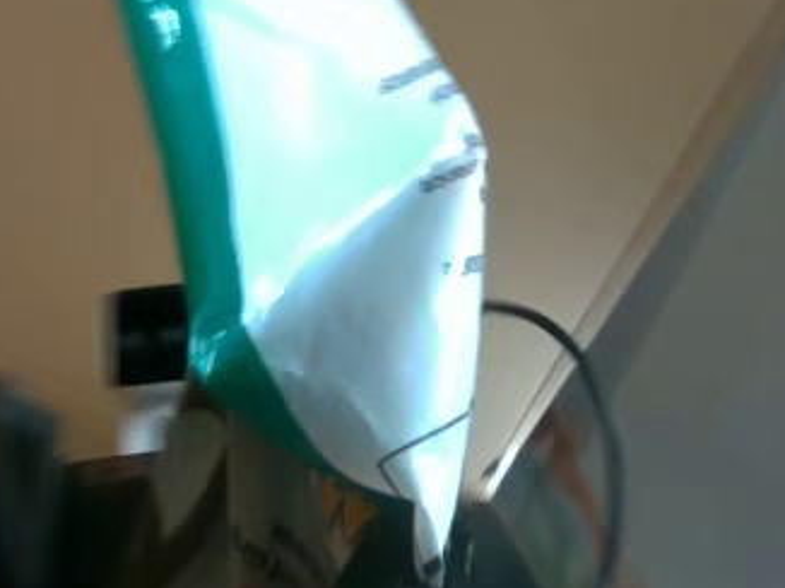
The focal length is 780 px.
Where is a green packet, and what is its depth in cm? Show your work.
Position in the image: (319, 133)
Edge pixels: (173, 218), (484, 154)
Size in pixels = sqrt((484 - 173)^2 + (218 - 154)^2) = 318 px
Physical size: about 3.4 cm
Depth = focal length * physical size / size in pixels = 780 * 3.4 / 318 = 8.3 cm
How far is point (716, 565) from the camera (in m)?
2.307
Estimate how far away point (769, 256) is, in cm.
212.4
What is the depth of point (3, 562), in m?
0.239
